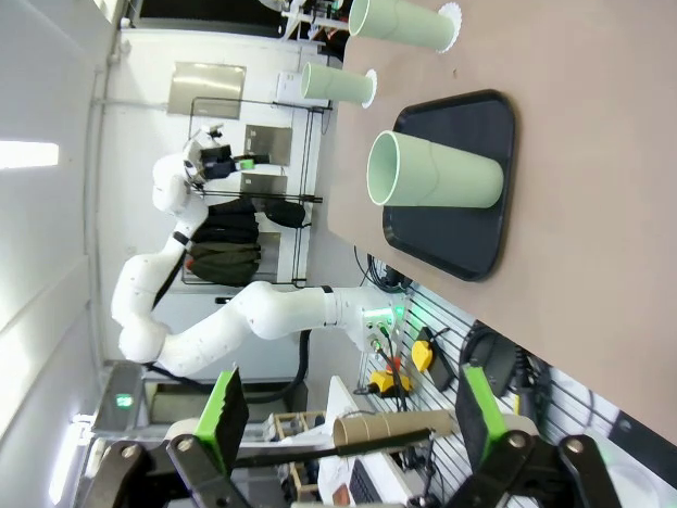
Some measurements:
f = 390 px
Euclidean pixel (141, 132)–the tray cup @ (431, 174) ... 4.38 meters
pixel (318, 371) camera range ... 4.10 meters
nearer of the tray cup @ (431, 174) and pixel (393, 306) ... the tray cup @ (431, 174)
